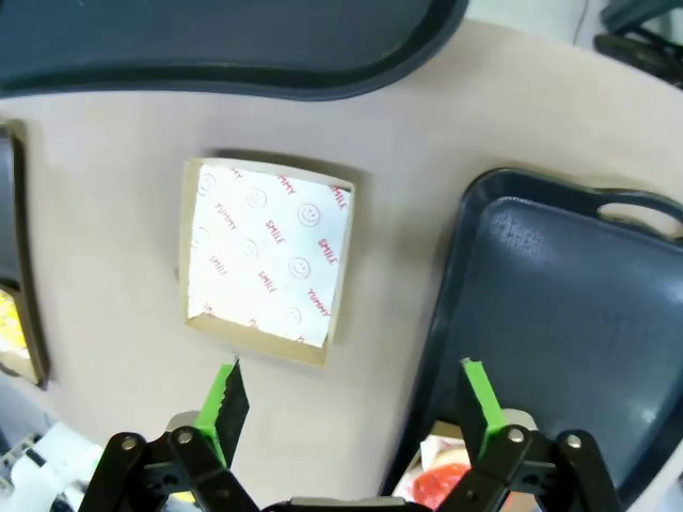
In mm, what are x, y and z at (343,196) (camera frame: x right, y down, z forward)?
(0, -49, 276)

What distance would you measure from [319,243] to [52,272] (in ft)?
1.171

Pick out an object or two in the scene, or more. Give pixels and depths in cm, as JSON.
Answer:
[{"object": "empty box", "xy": [268, 257], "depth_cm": 30.8}]

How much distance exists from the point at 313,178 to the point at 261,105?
72 millimetres

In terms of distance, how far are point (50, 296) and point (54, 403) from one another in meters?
0.233

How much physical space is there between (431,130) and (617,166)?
142 millimetres

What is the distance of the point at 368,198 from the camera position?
276mm

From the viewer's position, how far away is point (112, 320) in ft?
1.244

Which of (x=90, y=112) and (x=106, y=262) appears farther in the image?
(x=106, y=262)

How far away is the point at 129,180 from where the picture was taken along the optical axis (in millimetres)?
318

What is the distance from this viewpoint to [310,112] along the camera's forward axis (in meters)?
0.266

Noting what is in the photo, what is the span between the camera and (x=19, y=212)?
13.97 inches

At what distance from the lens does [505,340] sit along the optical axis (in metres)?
0.277

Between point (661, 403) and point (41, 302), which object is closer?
point (661, 403)

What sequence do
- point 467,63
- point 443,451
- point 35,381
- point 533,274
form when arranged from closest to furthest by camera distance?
1. point 467,63
2. point 533,274
3. point 443,451
4. point 35,381

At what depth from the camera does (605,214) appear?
23.1 centimetres

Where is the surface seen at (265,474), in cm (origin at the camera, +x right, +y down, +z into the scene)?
(-9.0, 24.2, 39.8)

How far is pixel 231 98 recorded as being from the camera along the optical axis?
0.905 feet
